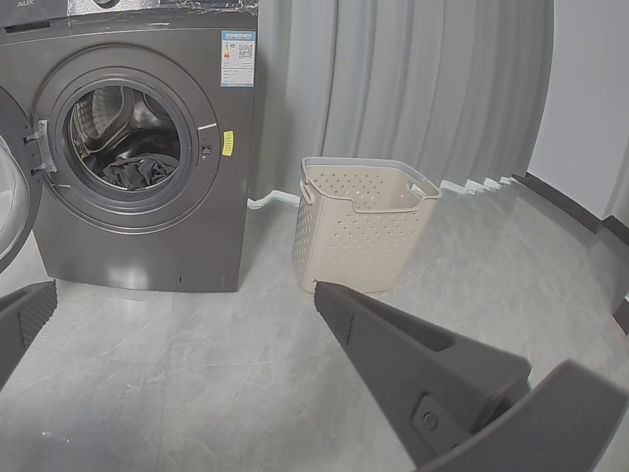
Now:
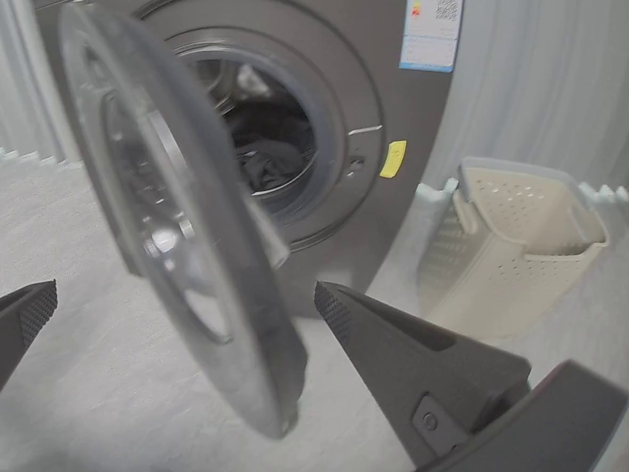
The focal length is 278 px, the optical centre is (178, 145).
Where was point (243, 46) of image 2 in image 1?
[131, 77]
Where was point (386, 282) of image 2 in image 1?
[267, 264]
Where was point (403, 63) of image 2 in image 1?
[223, 84]
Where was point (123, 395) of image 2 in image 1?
[52, 373]
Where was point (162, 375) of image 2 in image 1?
[84, 352]
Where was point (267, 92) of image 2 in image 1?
[156, 121]
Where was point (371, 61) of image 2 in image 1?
[204, 84]
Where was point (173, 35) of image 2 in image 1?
[89, 70]
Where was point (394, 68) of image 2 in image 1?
[218, 87]
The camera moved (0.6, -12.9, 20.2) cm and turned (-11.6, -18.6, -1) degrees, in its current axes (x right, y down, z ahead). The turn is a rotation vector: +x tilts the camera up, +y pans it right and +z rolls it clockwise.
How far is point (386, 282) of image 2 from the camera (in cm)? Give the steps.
Same point in image 1: (267, 264)
Lens distortion: too large to triangulate
Estimated depth ≈ 58.4 cm
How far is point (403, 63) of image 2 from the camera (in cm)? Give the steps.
Same point in image 1: (223, 84)
Lens distortion: too large to triangulate
Estimated depth ≈ 24.6 cm
